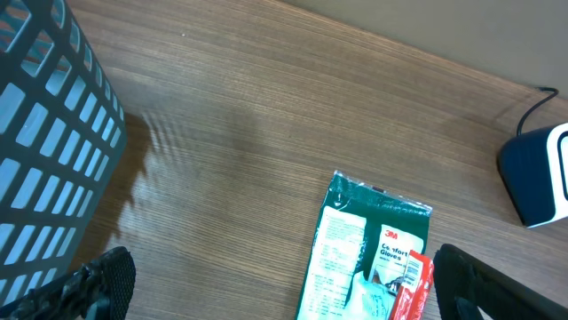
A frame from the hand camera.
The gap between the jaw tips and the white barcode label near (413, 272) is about thirty centimetres.
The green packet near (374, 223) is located twenty-seven centimetres from the end effector's fingertips.
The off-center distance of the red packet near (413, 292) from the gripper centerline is fifteen centimetres right.
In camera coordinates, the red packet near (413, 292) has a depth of thirty-three centimetres.
